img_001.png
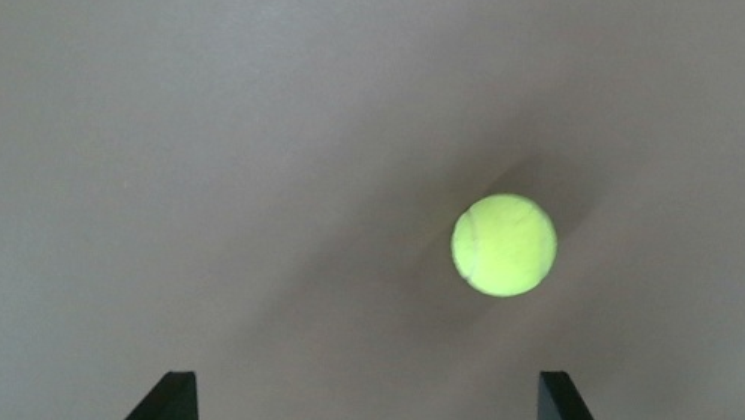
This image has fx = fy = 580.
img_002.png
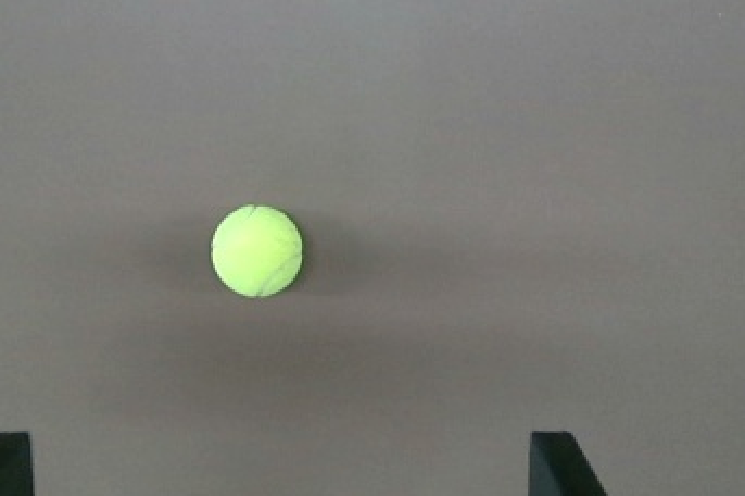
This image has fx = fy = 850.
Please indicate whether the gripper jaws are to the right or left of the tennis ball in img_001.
left
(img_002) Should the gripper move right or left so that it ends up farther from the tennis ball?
right
